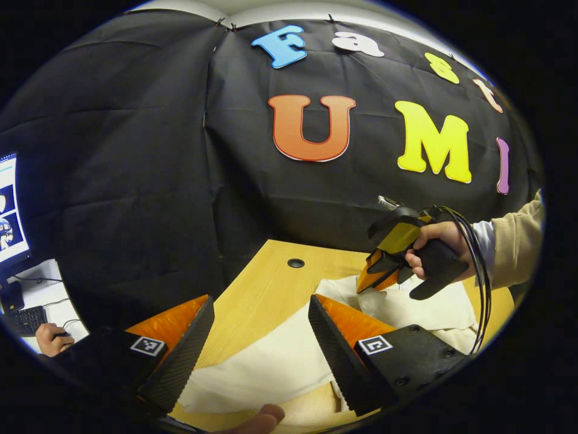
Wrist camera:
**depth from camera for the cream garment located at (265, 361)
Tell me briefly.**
Estimated at 0.216 meters.

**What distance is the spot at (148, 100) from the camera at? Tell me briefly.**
0.400 meters or so.

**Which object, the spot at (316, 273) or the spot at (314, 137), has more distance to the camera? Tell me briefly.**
The farther one is the spot at (314, 137).

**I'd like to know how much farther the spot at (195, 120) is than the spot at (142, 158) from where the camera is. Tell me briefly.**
The gap is 0.131 meters.

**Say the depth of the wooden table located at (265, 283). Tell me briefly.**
It's about 0.441 meters away.

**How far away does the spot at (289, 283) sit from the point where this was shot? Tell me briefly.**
Around 0.452 meters.

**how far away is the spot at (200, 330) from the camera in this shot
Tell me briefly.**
I'd say 0.095 meters.

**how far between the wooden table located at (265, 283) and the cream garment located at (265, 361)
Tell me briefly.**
0.237 meters or so.

